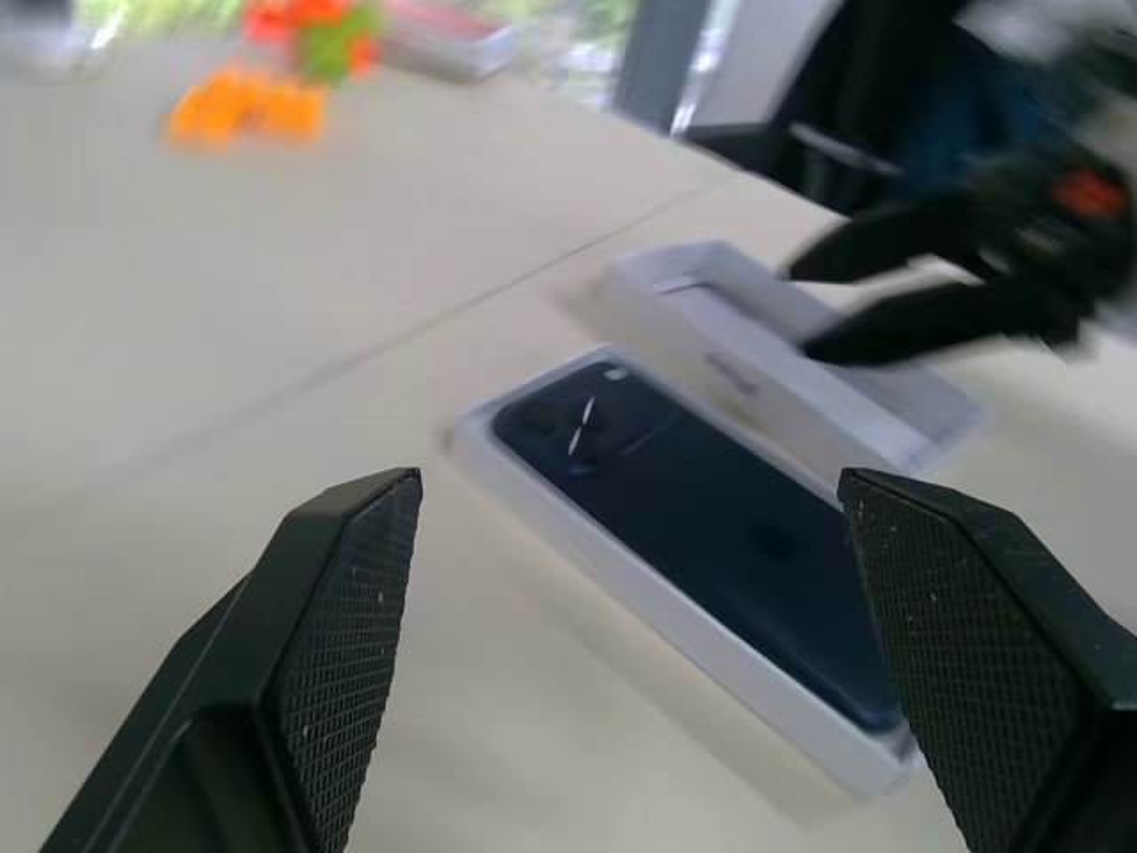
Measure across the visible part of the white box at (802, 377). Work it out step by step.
Actual size ≈ 18.5 cm
Endpoints: (617, 259), (935, 461)
Apparent size = √((935 − 617)² + (461 − 259)²) = 377 px
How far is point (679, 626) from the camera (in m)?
0.21
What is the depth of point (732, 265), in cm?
41.1
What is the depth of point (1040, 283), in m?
0.22
